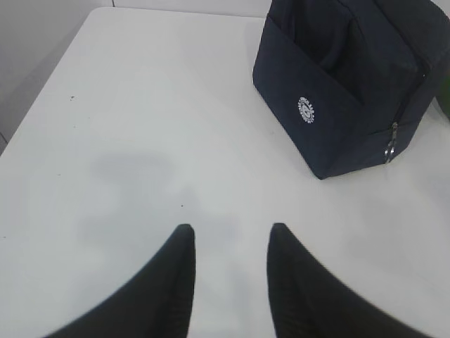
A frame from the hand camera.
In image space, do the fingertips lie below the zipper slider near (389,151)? yes
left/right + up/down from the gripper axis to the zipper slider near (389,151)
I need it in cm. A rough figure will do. 16 to the right and 5 down
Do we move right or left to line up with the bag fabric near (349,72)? right
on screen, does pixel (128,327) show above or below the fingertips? below
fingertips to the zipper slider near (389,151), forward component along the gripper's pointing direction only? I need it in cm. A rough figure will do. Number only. 23
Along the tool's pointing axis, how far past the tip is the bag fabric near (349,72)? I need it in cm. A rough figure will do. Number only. 21
